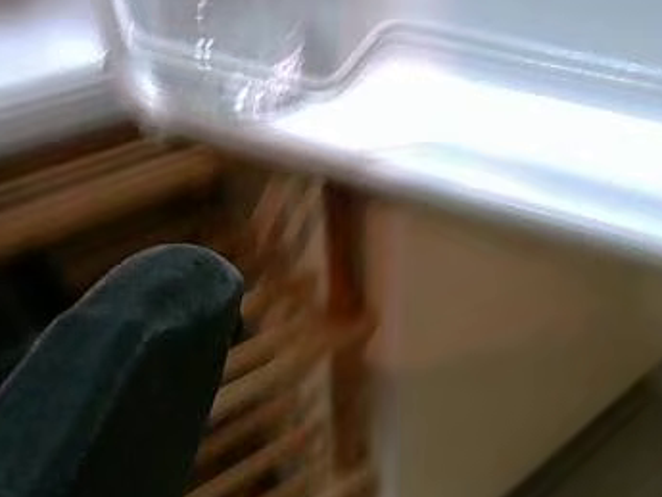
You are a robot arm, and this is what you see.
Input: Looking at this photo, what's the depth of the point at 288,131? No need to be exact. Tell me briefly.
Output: From the viewpoint of this photo, the point at 288,131 is 32cm away.
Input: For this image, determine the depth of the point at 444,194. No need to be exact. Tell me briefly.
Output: The point at 444,194 has a depth from the camera of 30cm.
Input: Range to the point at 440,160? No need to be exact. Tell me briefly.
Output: The point at 440,160 lies at roughly 30cm from the camera.
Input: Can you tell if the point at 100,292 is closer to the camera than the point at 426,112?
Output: Yep.
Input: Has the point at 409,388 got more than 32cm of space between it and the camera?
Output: Yep.
